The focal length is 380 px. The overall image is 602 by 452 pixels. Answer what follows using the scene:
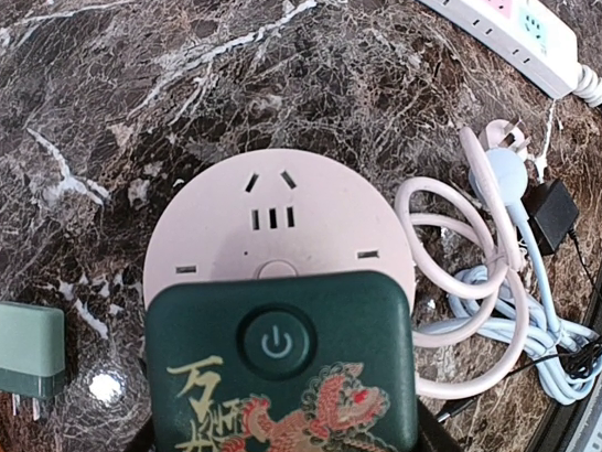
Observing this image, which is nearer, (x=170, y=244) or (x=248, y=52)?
(x=170, y=244)

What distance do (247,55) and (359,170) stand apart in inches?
3.87

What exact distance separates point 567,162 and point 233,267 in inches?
11.80

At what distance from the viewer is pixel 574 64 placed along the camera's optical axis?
254 mm

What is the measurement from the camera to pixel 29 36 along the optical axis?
18.2 centimetres

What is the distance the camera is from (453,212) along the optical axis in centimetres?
23.3

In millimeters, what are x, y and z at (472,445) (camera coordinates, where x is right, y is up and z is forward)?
(120, -153, 215)

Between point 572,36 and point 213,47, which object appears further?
point 572,36

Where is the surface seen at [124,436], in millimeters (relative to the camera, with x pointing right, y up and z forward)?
(-95, -115, 169)

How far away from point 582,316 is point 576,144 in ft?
0.50

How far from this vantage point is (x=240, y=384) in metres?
0.07

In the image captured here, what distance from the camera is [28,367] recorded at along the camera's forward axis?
13.9cm

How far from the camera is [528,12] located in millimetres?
249

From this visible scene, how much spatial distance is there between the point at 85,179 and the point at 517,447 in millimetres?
347

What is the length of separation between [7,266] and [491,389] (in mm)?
313

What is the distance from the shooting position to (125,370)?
175mm

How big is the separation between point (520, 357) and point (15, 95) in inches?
15.01

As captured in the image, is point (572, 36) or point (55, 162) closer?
point (55, 162)

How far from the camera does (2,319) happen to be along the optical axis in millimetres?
140

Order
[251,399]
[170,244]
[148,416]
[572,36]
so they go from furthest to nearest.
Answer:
[572,36]
[148,416]
[170,244]
[251,399]

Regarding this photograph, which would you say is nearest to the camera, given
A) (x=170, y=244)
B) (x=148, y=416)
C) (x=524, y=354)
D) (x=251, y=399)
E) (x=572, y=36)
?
(x=251, y=399)

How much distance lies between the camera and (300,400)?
2.67 inches

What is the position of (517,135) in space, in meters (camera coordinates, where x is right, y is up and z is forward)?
(0.151, 0.062, 0.228)
